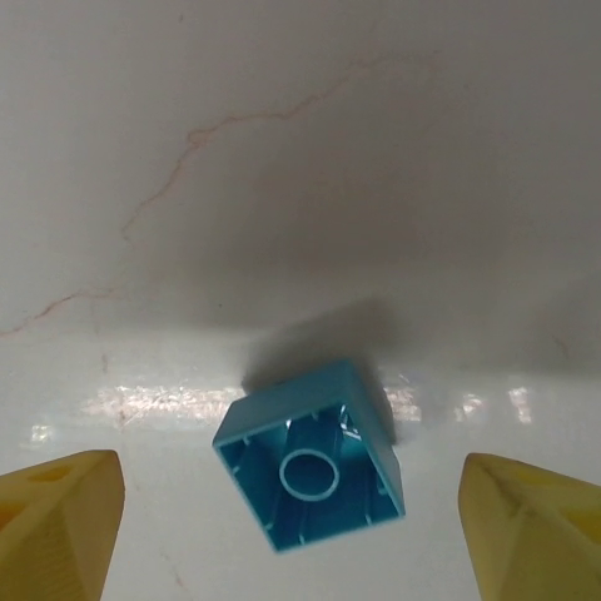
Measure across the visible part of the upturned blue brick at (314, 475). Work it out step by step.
Actual size: about 3.6 cm
Edge pixels: (287, 380), (332, 536)
Size in pixels = sqrt((332 - 287)^2 + (536 - 380)^2) = 162 px
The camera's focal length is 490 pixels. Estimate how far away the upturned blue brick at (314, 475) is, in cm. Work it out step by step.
Distance = focal length * actual size / size in pixels = 490 * 3.6 / 162 = 10.9 cm
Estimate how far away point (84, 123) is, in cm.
11.1
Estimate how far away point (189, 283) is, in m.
0.119
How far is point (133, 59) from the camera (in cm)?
10.6
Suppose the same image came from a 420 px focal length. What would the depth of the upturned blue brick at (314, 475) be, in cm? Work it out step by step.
Distance = focal length * actual size / size in pixels = 420 * 3.6 / 162 = 9.3 cm
